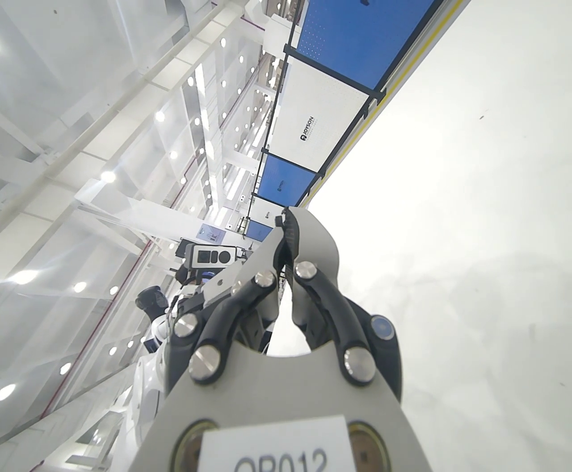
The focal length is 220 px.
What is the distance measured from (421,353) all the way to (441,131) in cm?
22.8

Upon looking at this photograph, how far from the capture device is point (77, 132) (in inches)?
127.71

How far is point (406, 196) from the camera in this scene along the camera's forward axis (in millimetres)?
247

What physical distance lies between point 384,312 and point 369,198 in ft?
0.60

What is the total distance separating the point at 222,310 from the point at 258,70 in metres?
7.96

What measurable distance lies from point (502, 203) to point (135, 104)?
17.032ft

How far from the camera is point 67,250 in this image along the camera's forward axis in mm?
3470

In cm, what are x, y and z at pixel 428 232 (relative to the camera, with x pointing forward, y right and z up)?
(19.8, 13.4, -0.7)

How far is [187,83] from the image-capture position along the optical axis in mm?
4681

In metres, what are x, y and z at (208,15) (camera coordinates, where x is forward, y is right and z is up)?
(4.590, -1.913, 4.838)

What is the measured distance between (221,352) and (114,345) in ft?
23.52

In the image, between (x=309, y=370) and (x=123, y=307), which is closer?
(x=309, y=370)

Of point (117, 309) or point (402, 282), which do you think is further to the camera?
point (117, 309)

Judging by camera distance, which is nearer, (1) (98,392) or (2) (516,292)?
(2) (516,292)

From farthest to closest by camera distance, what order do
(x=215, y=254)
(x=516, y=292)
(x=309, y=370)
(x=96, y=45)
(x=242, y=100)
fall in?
(x=242, y=100) → (x=96, y=45) → (x=215, y=254) → (x=516, y=292) → (x=309, y=370)

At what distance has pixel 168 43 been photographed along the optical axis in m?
4.25

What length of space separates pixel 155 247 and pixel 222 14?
5.96 m

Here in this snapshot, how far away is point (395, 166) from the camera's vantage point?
0.29 m

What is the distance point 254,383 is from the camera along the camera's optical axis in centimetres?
5.5

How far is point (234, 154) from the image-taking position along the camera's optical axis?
243.47 inches

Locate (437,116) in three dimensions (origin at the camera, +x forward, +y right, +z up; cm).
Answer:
(24.4, 17.7, 13.1)

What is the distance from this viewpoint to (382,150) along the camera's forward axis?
0.35 meters

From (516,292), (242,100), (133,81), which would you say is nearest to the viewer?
(516,292)
